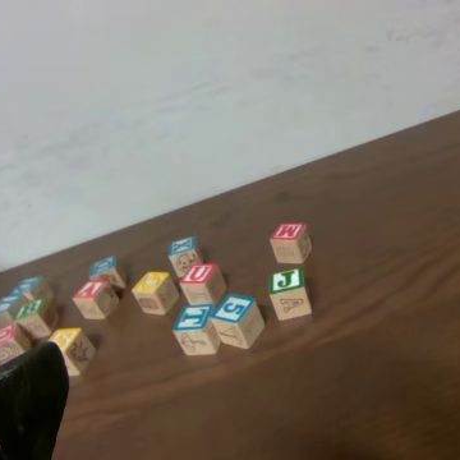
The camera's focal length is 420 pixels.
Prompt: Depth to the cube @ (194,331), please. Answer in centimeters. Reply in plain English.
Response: Looks like 33.5 cm.

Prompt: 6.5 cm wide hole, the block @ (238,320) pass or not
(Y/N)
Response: Y

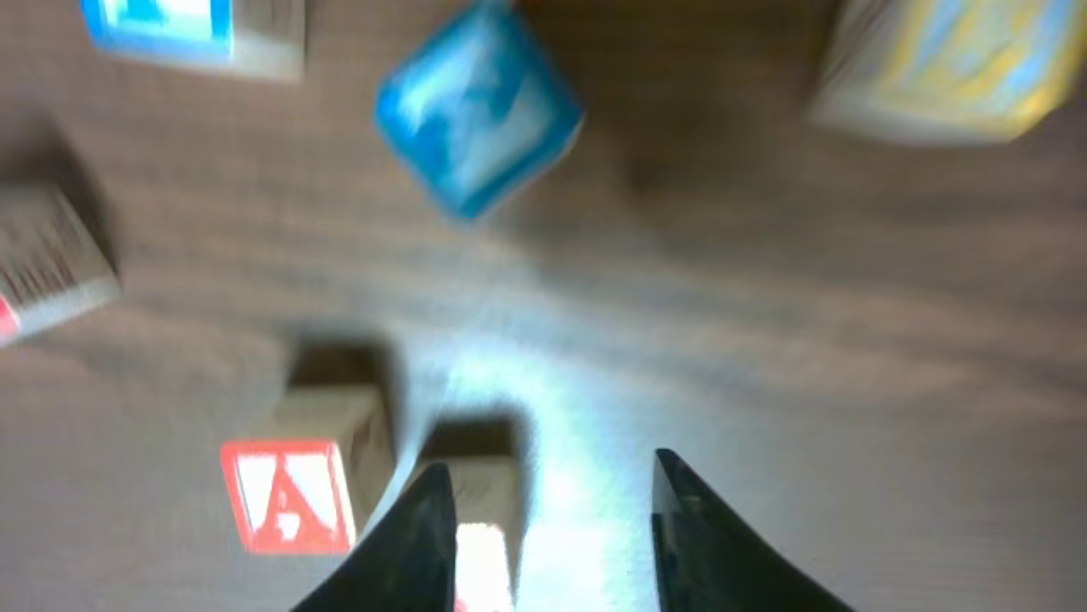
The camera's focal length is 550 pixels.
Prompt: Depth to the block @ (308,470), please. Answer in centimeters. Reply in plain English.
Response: Looks like 12.7 cm.

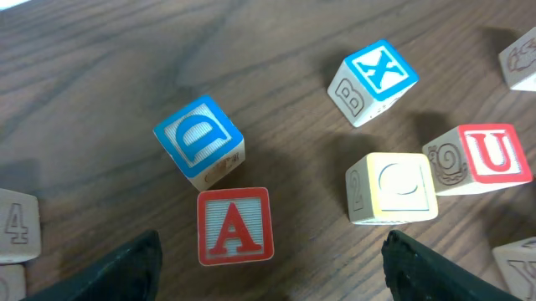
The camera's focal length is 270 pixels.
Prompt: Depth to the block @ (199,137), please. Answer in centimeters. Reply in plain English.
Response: Looks like 11.8 cm.

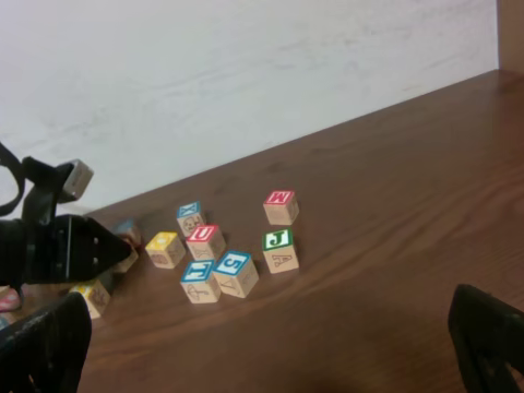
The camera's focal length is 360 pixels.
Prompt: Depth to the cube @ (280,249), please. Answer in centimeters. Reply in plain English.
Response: Looks like 34.3 cm.

